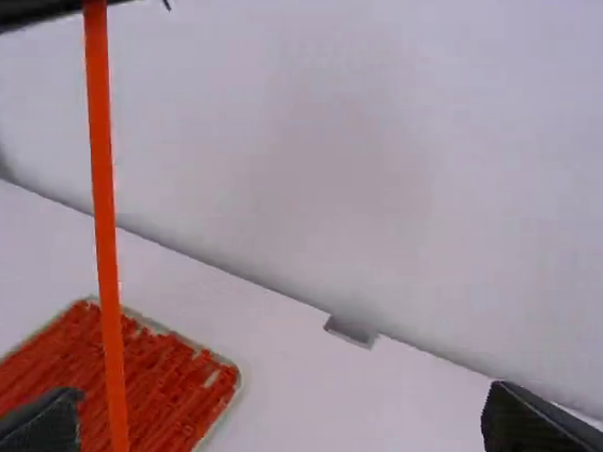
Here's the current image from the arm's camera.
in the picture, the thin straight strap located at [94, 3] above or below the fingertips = above
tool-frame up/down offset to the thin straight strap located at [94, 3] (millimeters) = 84 up
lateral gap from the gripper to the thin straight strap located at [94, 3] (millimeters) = 53 left
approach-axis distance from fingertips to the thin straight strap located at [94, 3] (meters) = 0.06
